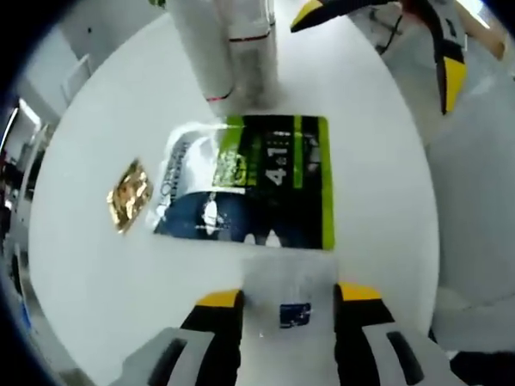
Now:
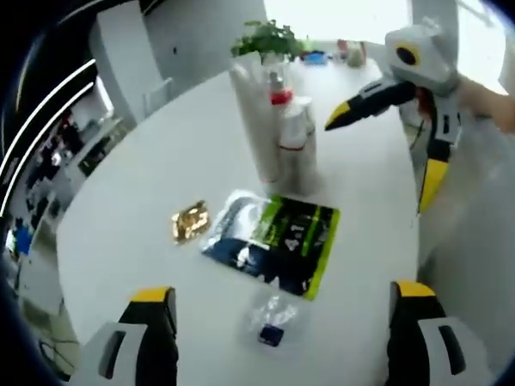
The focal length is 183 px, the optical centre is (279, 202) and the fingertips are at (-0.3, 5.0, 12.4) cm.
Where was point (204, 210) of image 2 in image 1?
[140, 171]
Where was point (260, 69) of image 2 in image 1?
out of view
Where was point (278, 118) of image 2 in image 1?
[223, 2]
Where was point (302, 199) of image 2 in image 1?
[270, 112]
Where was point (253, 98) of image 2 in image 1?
out of view
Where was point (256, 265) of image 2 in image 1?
[234, 222]
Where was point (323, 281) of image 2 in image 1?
[338, 219]
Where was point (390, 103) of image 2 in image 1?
[369, 3]
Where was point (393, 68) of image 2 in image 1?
out of view
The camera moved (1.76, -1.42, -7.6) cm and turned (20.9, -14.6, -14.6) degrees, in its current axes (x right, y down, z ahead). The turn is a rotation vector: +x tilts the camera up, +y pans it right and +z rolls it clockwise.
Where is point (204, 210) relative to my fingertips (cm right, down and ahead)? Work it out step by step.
Same point in image 1: (140, 171)
Lens distortion: too large to triangulate
Estimated depth ≈ 26.8 cm
Right of the camera ≈ -11.7 cm
Down from the camera ≈ 1.3 cm
From the fingertips = (right, down, depth) - fingertips = (-11.7, 1.3, 26.8) - (-0.3, 5.0, 12.4) = (-11.4, -3.7, 14.4) cm
If I closed now, would that point be between the fingertips? no
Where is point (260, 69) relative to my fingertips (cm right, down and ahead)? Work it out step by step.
Same point in image 1: out of view, so can't triangulate
Estimated depth ≈ 15.1 cm
Right of the camera ≈ -2.0 cm
Down from the camera ≈ -13.7 cm
From the fingertips = (right, down, depth) - fingertips = (-2.0, -13.7, 15.1) - (-0.3, 5.0, 12.4) = (-1.7, -18.7, 2.7) cm
If I closed now, would that point be between the fingertips? no
